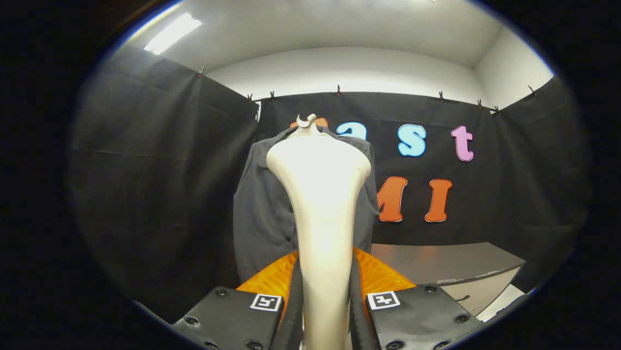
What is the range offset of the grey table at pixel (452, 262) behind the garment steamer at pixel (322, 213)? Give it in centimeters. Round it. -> 24
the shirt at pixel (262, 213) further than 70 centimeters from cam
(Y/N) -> N.
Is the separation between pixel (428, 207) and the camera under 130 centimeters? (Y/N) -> Y.
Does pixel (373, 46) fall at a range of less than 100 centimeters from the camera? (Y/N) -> N.
